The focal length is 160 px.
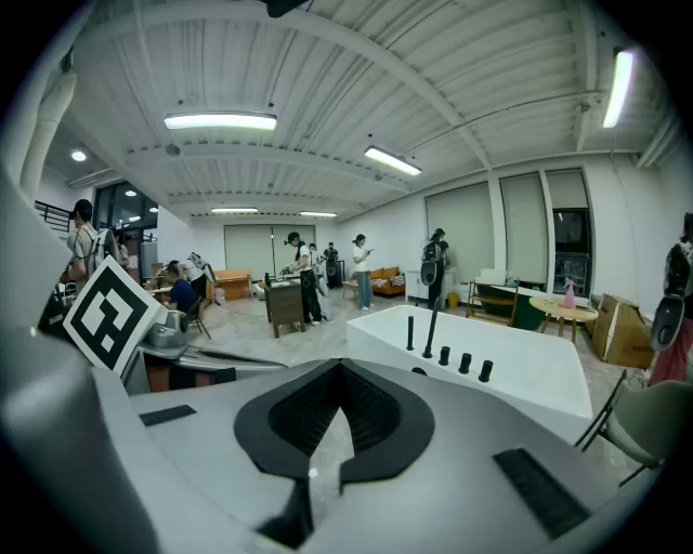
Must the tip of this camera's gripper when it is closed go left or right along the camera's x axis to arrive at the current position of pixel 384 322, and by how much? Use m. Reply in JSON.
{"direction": "right", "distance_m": 0.361}

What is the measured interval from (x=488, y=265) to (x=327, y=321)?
126.35 inches

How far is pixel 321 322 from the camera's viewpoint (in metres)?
2.669

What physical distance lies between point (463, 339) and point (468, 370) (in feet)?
2.040

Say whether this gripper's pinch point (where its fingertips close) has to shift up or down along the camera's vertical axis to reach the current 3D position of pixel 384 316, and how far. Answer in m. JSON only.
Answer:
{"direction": "down", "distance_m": 0.297}

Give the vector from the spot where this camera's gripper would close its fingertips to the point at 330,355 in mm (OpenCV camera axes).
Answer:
(-145, 819, 1613)

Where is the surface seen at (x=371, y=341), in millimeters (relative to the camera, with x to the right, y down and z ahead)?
(178, 414, 1009)

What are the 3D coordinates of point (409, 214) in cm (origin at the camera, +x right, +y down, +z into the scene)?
(164.7, -158.1, 381.0)

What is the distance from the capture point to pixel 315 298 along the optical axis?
2627mm

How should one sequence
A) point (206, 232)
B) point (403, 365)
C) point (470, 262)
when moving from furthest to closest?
1. point (206, 232)
2. point (470, 262)
3. point (403, 365)

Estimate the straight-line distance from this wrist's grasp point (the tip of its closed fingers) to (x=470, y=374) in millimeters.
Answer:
783

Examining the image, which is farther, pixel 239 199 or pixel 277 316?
pixel 239 199

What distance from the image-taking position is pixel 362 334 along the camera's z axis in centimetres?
109.8

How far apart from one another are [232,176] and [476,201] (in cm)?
482.8

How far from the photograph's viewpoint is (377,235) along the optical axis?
481.3cm

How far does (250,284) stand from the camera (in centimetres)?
462.6

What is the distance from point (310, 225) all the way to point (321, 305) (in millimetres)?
3985

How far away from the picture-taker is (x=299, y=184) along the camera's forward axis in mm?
3341

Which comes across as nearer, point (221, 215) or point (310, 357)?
point (310, 357)

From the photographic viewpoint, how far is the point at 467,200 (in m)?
2.682

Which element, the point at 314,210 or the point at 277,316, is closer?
the point at 277,316

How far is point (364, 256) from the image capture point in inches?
121.15

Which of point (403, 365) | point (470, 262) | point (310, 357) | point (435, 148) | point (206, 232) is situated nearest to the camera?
point (403, 365)

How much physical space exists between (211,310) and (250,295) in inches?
54.76

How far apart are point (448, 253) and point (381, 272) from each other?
1838 millimetres

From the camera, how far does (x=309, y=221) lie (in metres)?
5.633

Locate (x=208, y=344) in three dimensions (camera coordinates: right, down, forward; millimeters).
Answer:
(-1904, 943, 1805)
